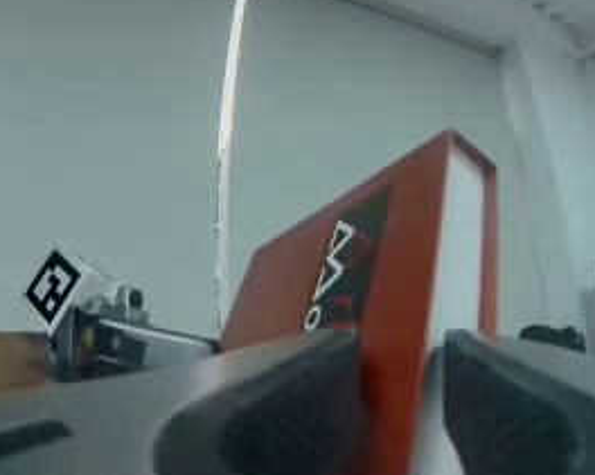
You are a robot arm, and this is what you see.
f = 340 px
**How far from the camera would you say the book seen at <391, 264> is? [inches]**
4.9 inches

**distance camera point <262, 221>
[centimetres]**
124.3 centimetres

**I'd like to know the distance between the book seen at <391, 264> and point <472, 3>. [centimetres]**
216.8 centimetres

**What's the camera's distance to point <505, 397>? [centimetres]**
7.0 centimetres

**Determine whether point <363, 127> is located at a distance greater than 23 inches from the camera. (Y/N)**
Y

